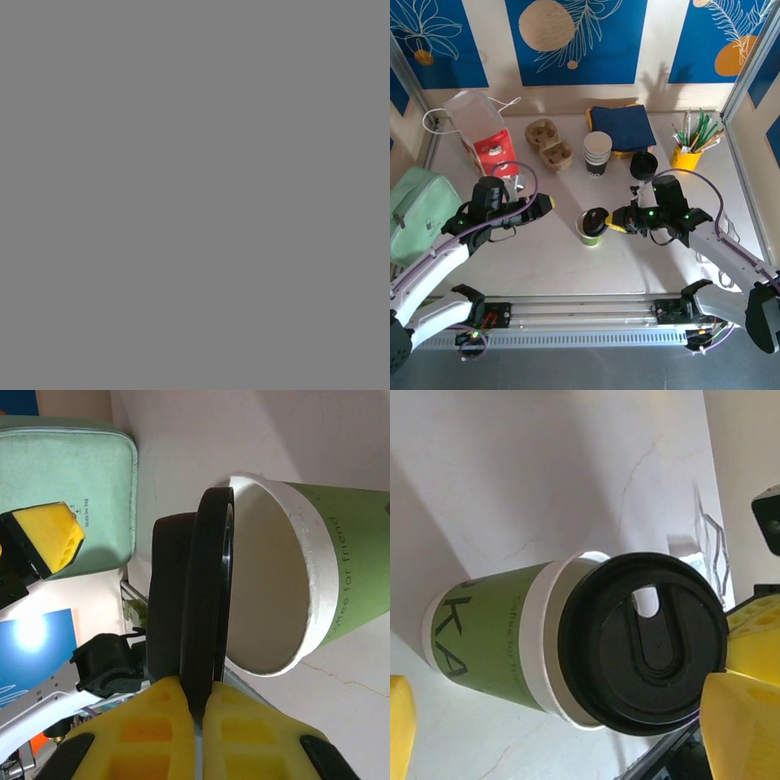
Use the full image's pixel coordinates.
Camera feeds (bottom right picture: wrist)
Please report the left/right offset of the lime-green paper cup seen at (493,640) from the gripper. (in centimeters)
left by 2.9 cm

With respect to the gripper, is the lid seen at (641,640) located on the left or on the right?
right

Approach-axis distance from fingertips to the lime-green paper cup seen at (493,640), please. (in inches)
4.2 in

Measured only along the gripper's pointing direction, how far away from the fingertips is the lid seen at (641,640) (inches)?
3.5 in

